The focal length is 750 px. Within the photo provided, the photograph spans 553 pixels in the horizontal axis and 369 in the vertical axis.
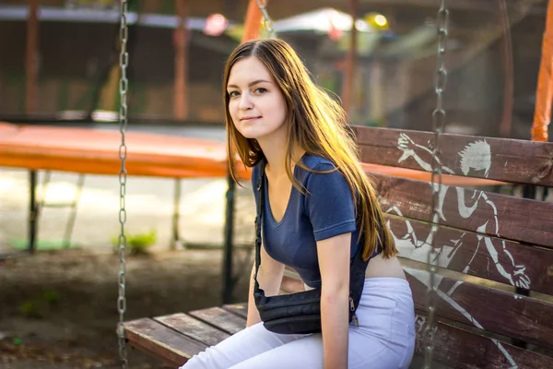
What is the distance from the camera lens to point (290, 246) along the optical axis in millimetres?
2066

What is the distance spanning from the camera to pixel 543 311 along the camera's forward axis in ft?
7.57

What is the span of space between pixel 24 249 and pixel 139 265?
42.5 inches

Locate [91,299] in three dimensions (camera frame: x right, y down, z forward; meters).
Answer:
(-1.31, 0.81, 5.34)

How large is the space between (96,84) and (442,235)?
26.0ft

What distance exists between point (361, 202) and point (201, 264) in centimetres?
455

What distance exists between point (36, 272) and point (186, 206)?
2973 mm

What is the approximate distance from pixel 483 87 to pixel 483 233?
8584 millimetres

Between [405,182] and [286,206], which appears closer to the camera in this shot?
[286,206]

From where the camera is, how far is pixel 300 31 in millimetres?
10500

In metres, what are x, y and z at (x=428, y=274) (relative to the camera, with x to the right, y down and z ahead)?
(0.56, 0.33, 2.77)

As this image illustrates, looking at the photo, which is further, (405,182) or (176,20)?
(176,20)

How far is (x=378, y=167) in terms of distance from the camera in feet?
13.2

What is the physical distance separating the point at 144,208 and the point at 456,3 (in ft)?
16.8

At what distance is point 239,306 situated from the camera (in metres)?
3.30

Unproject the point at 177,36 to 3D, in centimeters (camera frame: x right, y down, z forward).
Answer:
(-131, -195, 994)

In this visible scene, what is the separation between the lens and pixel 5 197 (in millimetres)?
8727

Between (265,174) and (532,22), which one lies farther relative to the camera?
(532,22)

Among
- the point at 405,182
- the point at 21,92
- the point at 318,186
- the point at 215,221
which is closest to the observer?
the point at 318,186

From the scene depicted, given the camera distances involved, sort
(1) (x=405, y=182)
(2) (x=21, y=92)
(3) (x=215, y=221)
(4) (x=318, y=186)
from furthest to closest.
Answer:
1. (2) (x=21, y=92)
2. (3) (x=215, y=221)
3. (1) (x=405, y=182)
4. (4) (x=318, y=186)

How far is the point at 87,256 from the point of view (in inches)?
258

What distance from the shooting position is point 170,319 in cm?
307

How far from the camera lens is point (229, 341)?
2258 millimetres
